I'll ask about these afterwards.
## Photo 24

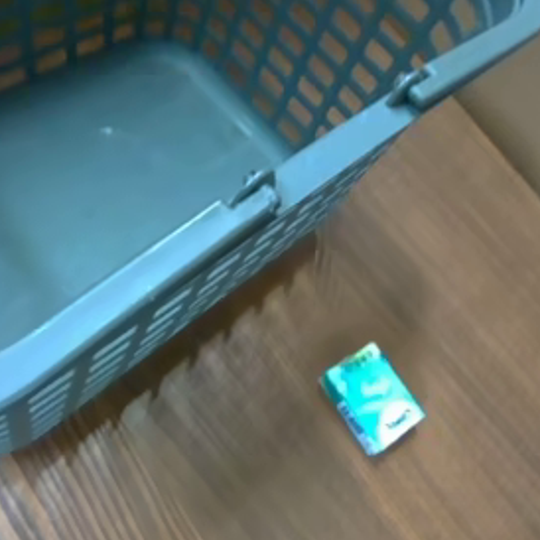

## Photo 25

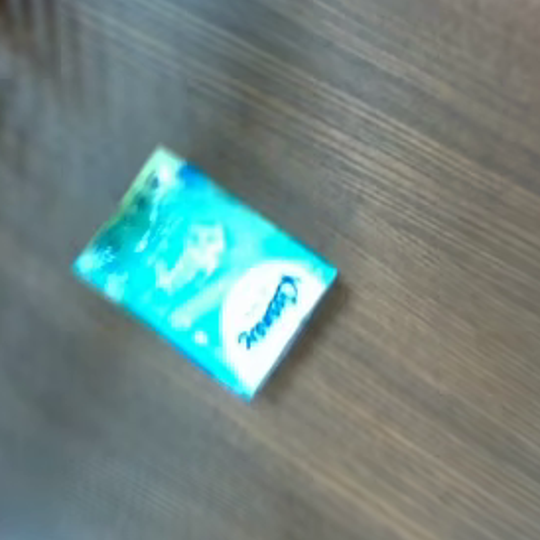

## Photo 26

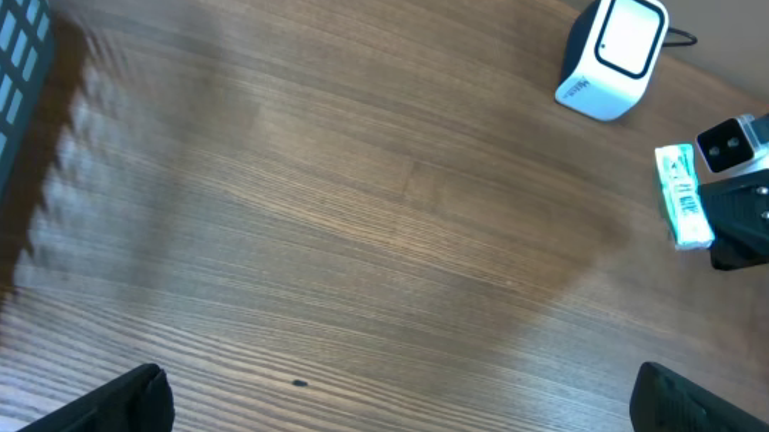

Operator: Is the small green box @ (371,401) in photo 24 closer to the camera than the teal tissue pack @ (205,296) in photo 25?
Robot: No.
